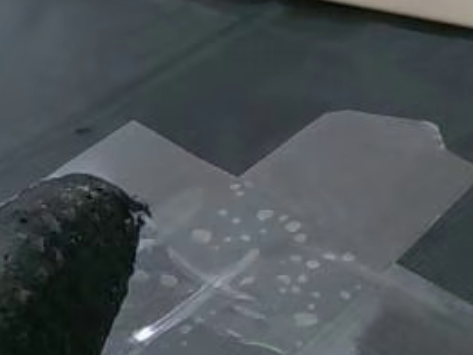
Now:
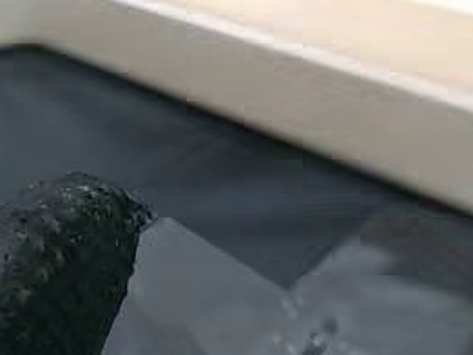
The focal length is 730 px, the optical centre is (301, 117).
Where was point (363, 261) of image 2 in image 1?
[310, 152]
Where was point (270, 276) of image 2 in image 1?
[223, 166]
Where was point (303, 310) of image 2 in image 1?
[250, 191]
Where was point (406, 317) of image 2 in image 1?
[340, 195]
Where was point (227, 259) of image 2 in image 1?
[185, 154]
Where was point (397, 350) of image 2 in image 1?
[330, 220]
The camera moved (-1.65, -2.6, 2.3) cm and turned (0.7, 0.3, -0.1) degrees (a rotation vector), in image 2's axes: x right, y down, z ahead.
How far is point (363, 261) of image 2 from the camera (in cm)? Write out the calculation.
Match in image 1: (310, 152)
Lens distortion: small
Without the rotation = (310, 152) rotated by (-0.7, -0.3, 0.1) degrees = (306, 161)
Shift in y = 161 - 261 = -100 px
Pixels from centre = 161 - 117 = 44 px
Depth = (focal length × move down - pixels from centre × move ahead) / shift = (730 × (-2.6) - 44 × 2.3) / (-100) = (-1898 - 101.2) / (-100) = -1999.2 / (-100) = 20.0 cm
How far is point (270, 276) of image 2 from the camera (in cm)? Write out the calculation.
Match in image 1: (223, 166)
Lens distortion: small
Without the rotation = (223, 166) rotated by (-0.7, -0.3, 0.1) degrees = (219, 175)
Shift in y = 175 - 276 = -101 px
Pixels from centre = 175 - 117 = 58 px
Depth = (focal length × move down - pixels from centre × move ahead) / shift = (730 × (-2.6) - 58 × 2.3) / (-101) = (-1898 - 133.4) / (-101) = -2031.4 / (-101) = 20.1 cm
